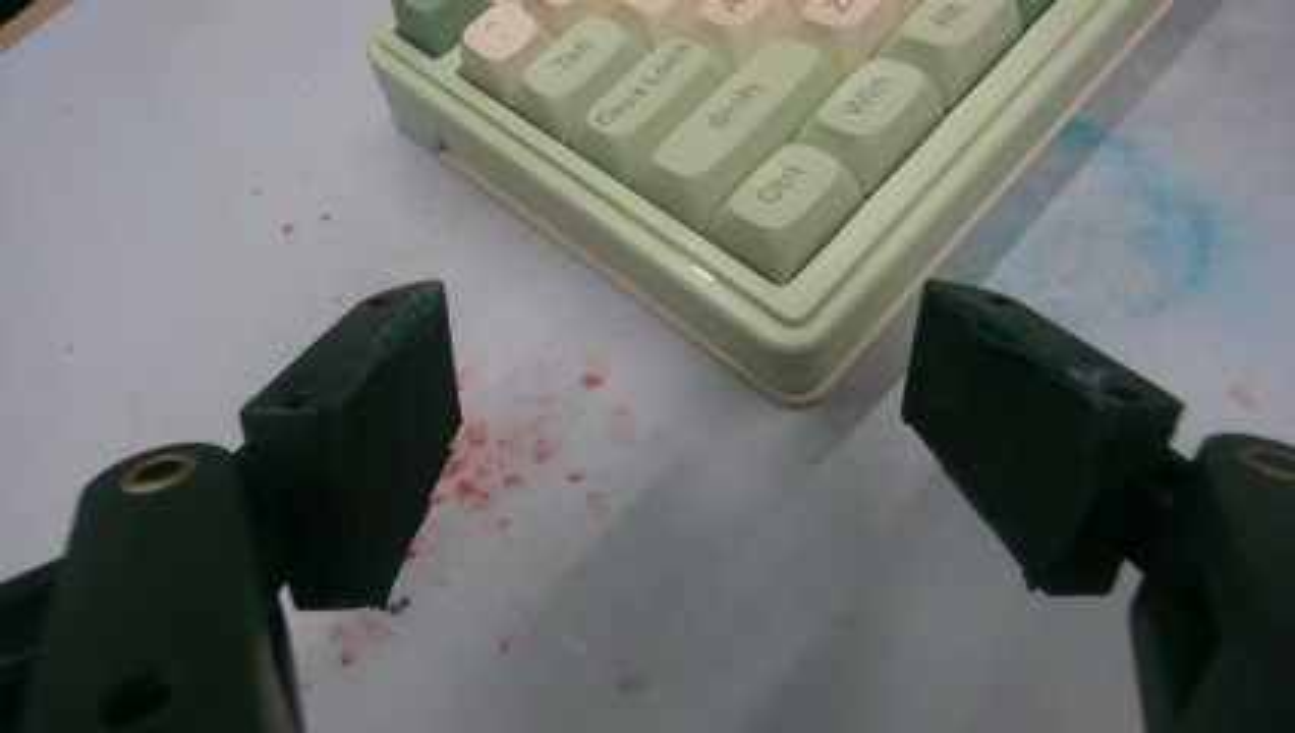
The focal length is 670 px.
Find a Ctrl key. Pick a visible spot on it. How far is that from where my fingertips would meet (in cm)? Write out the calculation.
Where the fingertips would meet: at (677, 338), depth ≈ 10.8 cm
Ctrl key: at (783, 212), depth ≈ 10.9 cm
Ahead = object depth − fingertip depth = 10.9 − 10.8 = 0.1 cm
Right of the fingertips ≈ 1.8 cm
Down from the fingertips ≈ -2.1 cm
Distance = √(ahead² + right² + down²) = √(0.1² + 1.8² + (-2.1)²) = 2.8 cm
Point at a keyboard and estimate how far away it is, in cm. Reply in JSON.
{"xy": [762, 151], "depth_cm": 11.9}
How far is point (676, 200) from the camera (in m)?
0.120
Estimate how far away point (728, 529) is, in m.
0.117
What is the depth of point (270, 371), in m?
0.163
